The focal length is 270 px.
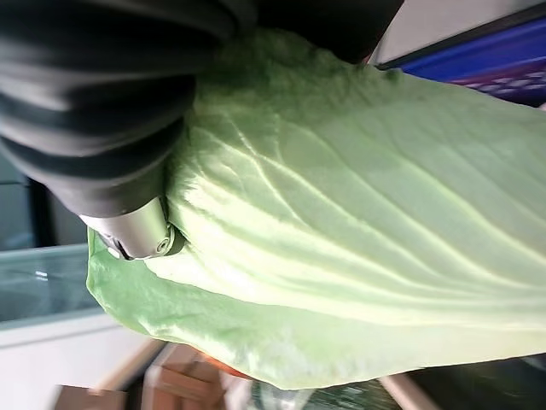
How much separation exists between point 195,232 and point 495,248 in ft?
0.33

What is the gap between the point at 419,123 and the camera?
0.09 m

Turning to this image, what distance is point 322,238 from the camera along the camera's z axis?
0.09 m

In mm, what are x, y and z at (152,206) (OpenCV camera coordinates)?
(-36, -4, 91)

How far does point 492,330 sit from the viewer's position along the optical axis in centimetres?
10.7

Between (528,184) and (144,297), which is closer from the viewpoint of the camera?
(528,184)

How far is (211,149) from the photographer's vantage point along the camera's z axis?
8.8 centimetres

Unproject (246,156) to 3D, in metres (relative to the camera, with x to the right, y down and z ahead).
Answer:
(-0.004, -0.019, 0.086)

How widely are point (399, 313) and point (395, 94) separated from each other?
77mm

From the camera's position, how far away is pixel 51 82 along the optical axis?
0.04m

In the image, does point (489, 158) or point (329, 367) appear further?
point (329, 367)

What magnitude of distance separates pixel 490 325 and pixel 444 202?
5.4 centimetres

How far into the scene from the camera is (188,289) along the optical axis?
120mm

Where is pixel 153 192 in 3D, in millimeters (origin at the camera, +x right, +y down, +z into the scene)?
(-35, -8, 89)

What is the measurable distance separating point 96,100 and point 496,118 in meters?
0.11

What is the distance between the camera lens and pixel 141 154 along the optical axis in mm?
65

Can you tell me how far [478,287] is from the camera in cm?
9.3

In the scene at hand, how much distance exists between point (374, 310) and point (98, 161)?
102 mm

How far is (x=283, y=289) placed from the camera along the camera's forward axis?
0.349 feet

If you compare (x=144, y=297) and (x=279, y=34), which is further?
(x=144, y=297)

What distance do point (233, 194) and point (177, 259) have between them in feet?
0.13
